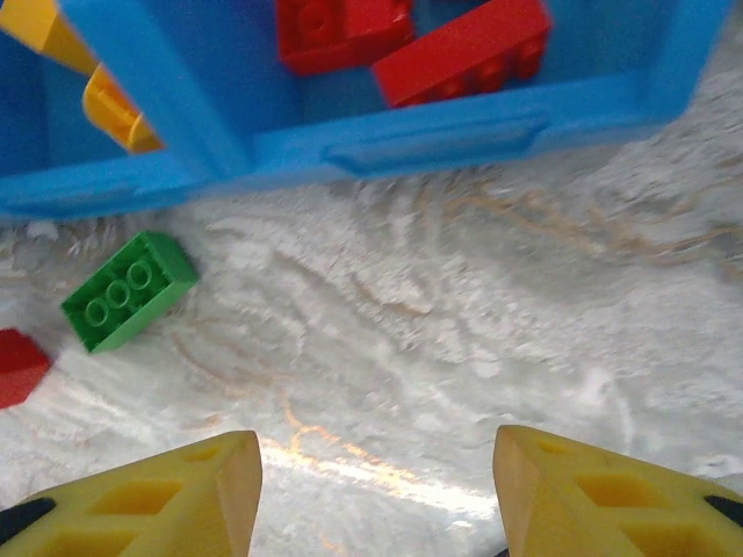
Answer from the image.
- Going to the small red plastic studded brick seen at <24, 364> and then back again, does the gripper move rightward first, in the camera's view?
- no
- If this photo were rotated a quarter turn counterclockwise, would the green brick seen at <137, 284> end up above or below the small red plastic studded brick seen at <24, 364>?
- above
- If the wrist turned the camera away from the blue bin seen at <197, 63>, would it be turning left or right?
- right
- A card covers exactly one half of the image, left or right. Which half must it be if the green brick seen at <137, 284> is showing?
- right
